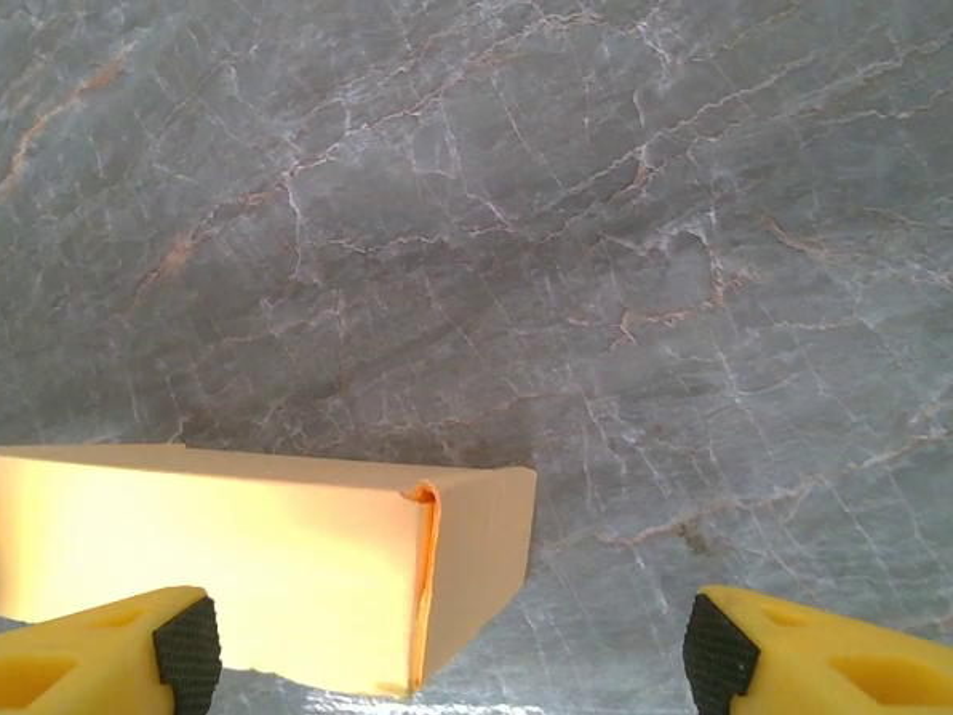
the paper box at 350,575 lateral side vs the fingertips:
Left.
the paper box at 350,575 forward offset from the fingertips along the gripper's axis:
0.03 meters.
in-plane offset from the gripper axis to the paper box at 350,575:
Left by 0.02 meters and down by 0.02 meters.
